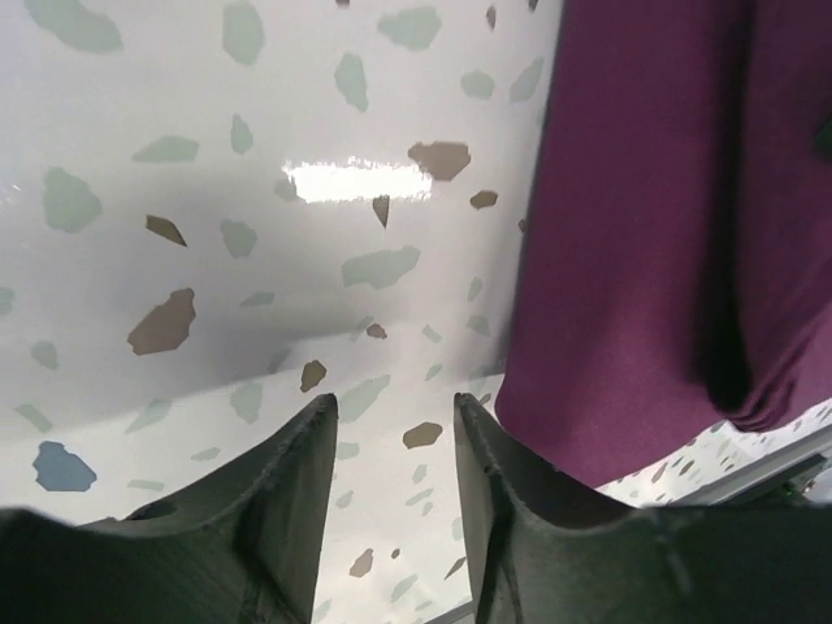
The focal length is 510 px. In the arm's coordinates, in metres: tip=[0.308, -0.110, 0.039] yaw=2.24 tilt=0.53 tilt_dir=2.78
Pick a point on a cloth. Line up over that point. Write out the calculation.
Cloth: pixel (671, 312)
Going straight down, the gripper lands at: (359, 346)
Offset right in the image: about 0.080 m
Offset up in the image: about 0.022 m
Image right, in the arm's axes = (cos(yaw), sin(yaw)) = (cos(2.24), sin(2.24)) = (-0.620, 0.784)
Image up, in the arm's axes = (-sin(yaw), cos(yaw)) = (-0.784, -0.620)
Move = offset right * image right + offset up * image up = 0.080 * (-0.620, 0.784) + 0.022 * (-0.784, -0.620) = (-0.067, 0.049) m
New position = tip + move = (0.308, -0.110) + (-0.067, 0.049) = (0.241, -0.061) m
Distance to move = sqrt((-0.067)^2 + 0.049^2) = 0.083 m
Lined up already (within 0.02 m)? 0.083 >= 0.02, so no
